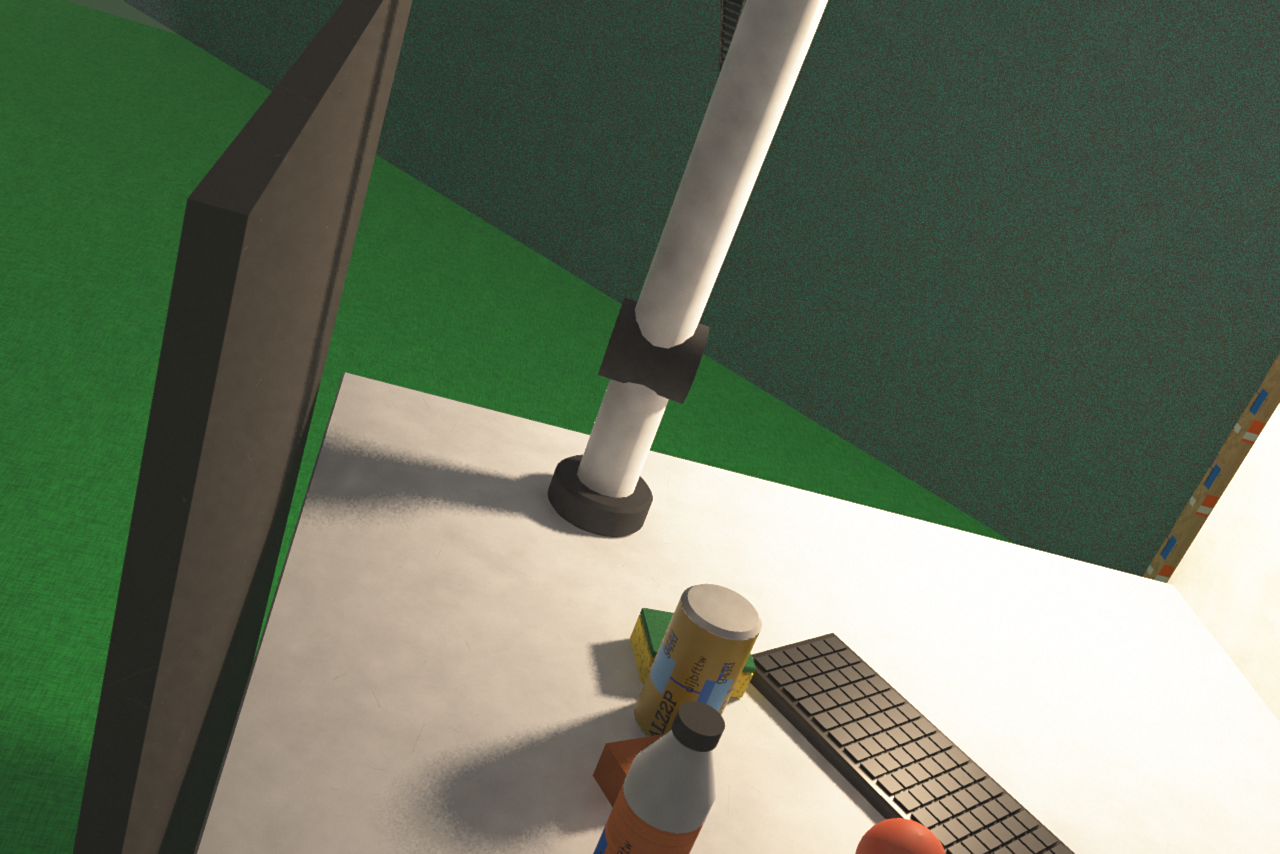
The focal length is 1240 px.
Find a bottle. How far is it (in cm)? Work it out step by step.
Position in the image: (667, 788)
Opposite edges: (629, 769), (711, 805)
Apparent size = √((711 - 629)² + (805 - 769)²) = 90 px
True size ≈ 5.4 cm
Depth = focal length · true size / apparent size = 1240 · 5.4 / 90 = 74.4 cm
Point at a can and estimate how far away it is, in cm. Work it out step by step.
Position in the image: (698, 655)
Opposite edges: (659, 650), (735, 682)
Apparent size = √((735 - 659)² + (682 - 650)²) = 82 px
True size ≈ 6.3 cm
Depth = focal length · true size / apparent size = 1240 · 6.3 / 82 = 95.3 cm
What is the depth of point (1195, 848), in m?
1.092
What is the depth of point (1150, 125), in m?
2.912
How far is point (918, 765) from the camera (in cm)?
103.7
